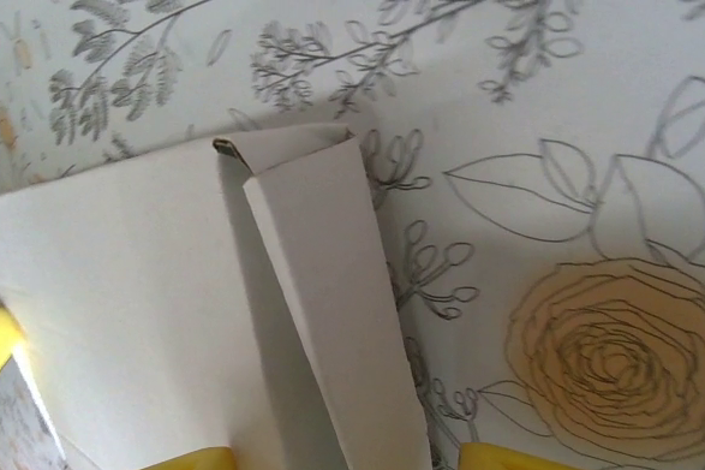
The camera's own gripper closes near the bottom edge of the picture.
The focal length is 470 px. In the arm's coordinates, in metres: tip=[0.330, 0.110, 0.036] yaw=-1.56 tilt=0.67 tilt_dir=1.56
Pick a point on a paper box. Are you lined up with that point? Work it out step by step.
Paper box: at (109, 313)
Where the gripper would land if lowered vertically: (346, 467)
Error right in the picture ~ -0.074 m
Error up in the picture ~ 0.015 m
Picture right, in the arm's axes = (cos(yaw), sin(yaw)) = (cos(-1.56), sin(-1.56)) = (0.011, -1.000)
Picture up, in the arm's axes = (-sin(yaw), cos(yaw)) = (1.000, 0.011)
Move = error right * picture right + error up * picture up = -0.074 * (0.011, -1.000) + 0.015 * (1.000, 0.011) = (0.014, 0.074) m
Goal = tip + move = (0.330, 0.110) + (0.014, 0.074) = (0.344, 0.184) m
Distance to move = sqrt(0.014**2 + 0.074**2) = 0.075 m
Lined up (within 0.02 m)? 0.075 >= 0.02, so no
